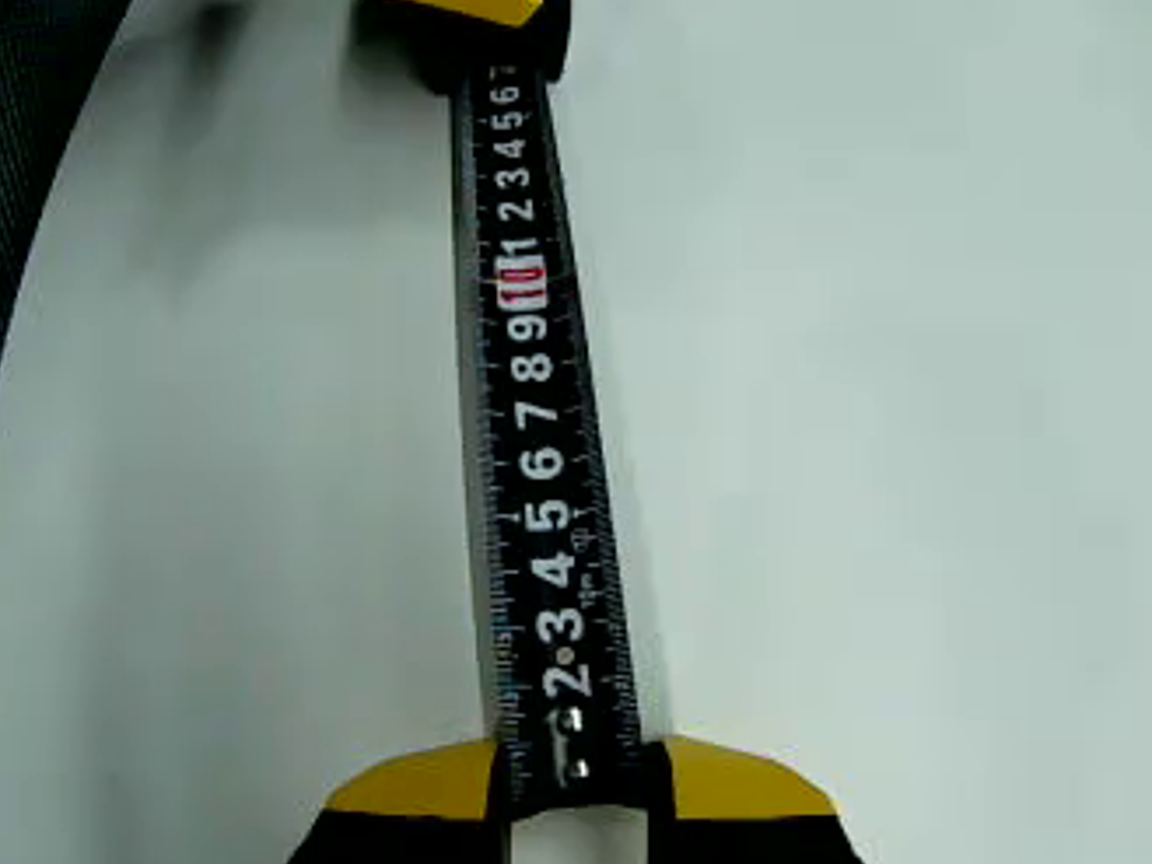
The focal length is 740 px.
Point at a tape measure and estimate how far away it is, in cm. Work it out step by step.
Position in the image: (547, 561)
Edges: (470, 446), (595, 431)
Size in pixels = √((595 - 470)² + (446 - 431)²) = 126 px
Real size ≈ 2.2 cm
Depth = focal length × real size / size in pixels = 740 × 2.2 / 126 = 12.9 cm
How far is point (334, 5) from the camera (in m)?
0.21
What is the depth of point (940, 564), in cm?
13.6
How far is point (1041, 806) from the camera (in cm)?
11.4
